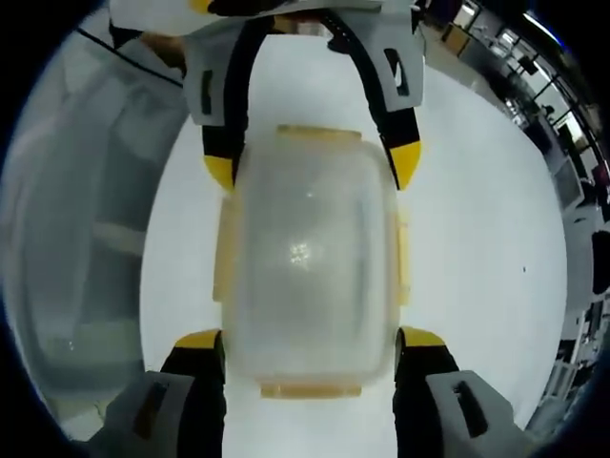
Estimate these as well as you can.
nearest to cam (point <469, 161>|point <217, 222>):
point <217, 222>
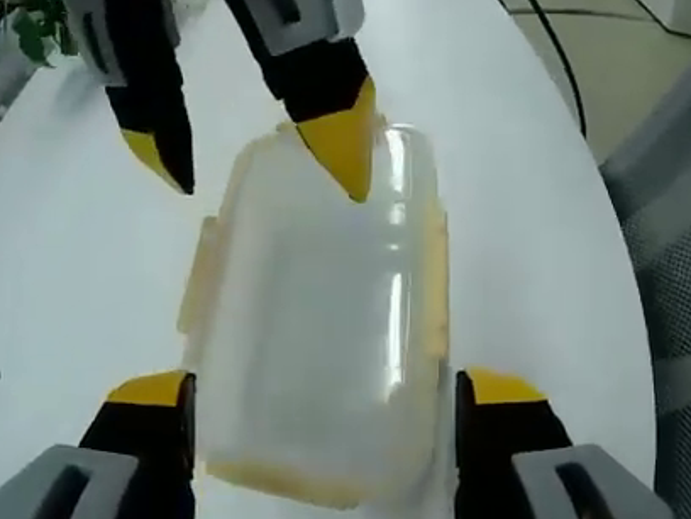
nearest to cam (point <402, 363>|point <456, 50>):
point <402, 363>
